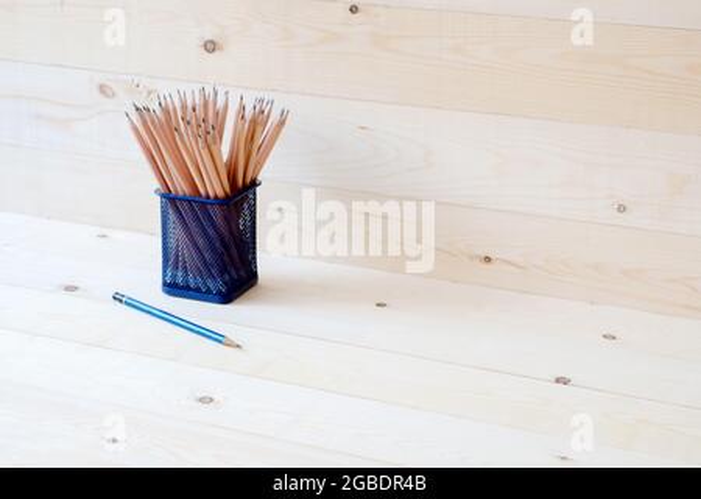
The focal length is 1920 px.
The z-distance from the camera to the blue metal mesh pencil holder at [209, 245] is 6 feet.
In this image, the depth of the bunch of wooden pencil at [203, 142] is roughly 6 feet.
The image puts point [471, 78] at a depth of 6 feet.
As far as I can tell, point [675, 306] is 6 feet from the camera.
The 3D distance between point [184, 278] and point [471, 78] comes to 1 foot.
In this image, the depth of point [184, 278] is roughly 6 feet.
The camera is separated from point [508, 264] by 6 feet.
